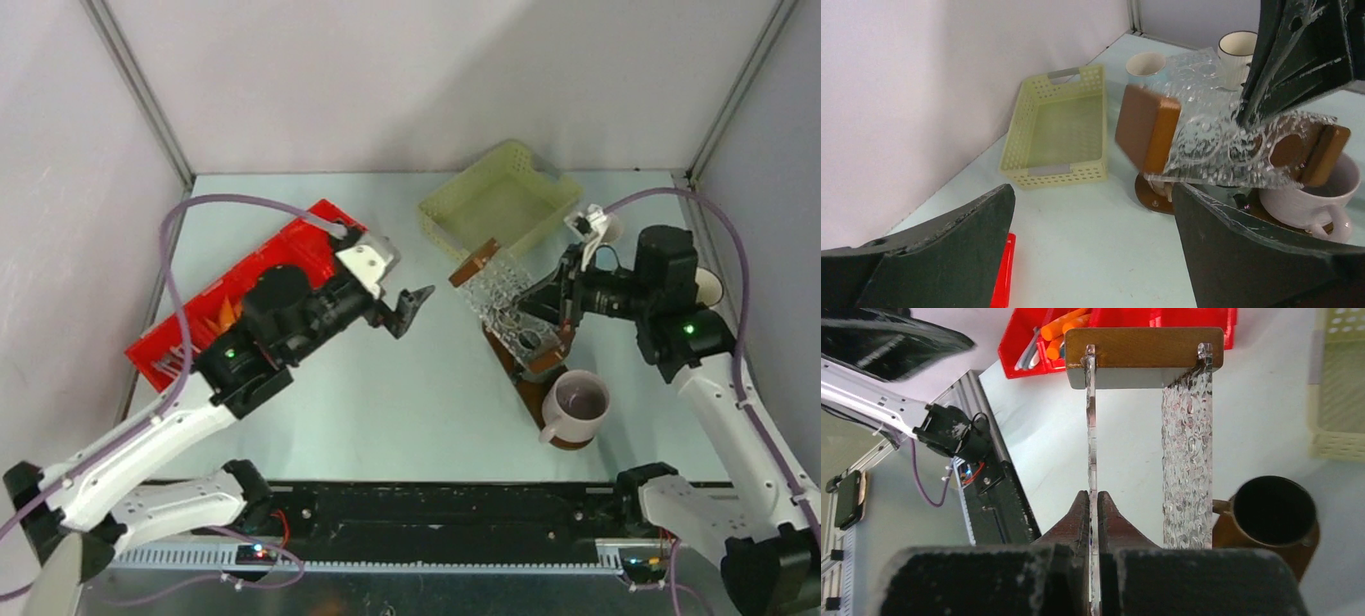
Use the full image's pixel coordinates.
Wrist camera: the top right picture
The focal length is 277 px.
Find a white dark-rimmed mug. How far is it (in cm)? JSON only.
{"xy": [1238, 46], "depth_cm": 59.2}
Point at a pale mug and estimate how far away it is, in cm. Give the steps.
Position in the image: (1145, 64)
Endpoints: (1127, 72), (1166, 65)
Apparent size = sqrt((1166 - 1127)^2 + (72 - 65)^2) = 40 px
Actual size ≈ 7.8 cm
Distance from the camera = focal length * actual size / apparent size = 277 * 7.8 / 40 = 54.0 cm
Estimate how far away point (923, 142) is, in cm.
59.0
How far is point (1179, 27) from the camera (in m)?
0.815
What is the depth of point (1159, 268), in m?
0.435
